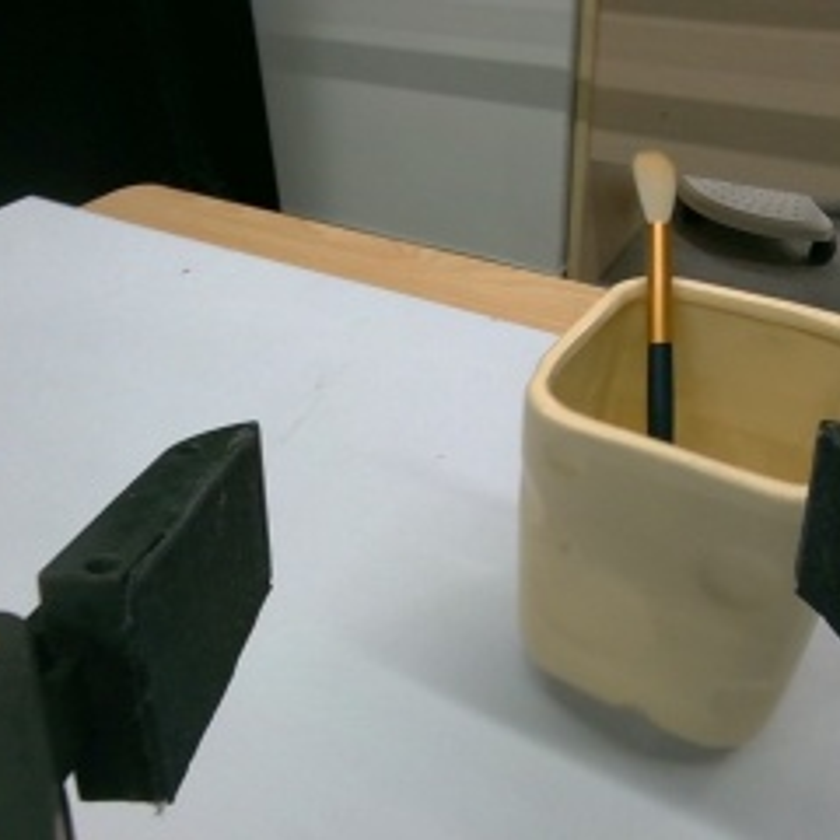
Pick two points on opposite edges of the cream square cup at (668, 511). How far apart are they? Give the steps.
True span ≈ 12.9 cm
Edges: (596, 699), (752, 295)
Span in pixels = √((752 - 596)² + (699 - 295)²) = 433 px
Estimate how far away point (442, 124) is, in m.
1.526
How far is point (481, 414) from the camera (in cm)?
35.6
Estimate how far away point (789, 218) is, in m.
1.712
